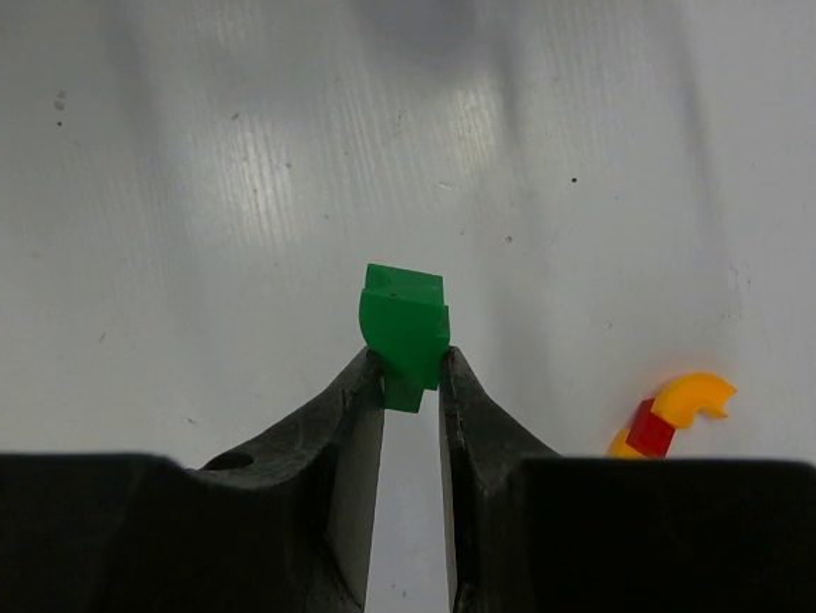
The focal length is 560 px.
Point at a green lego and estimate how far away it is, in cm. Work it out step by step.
Location: (402, 302)
Endpoints: (361, 332), (445, 348)
Apparent size = sqrt((445 - 361)^2 + (348 - 332)^2) = 86 px
Physical size: about 2.0 cm
Depth = focal length * physical size / apparent size = 560 * 2.0 / 86 = 13.0 cm
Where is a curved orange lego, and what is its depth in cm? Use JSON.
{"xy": [694, 392], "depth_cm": 26.2}
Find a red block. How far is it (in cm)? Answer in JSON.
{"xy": [650, 434], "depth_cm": 25.8}
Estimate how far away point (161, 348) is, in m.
0.270
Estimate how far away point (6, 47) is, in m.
0.260
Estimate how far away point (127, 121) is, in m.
0.263
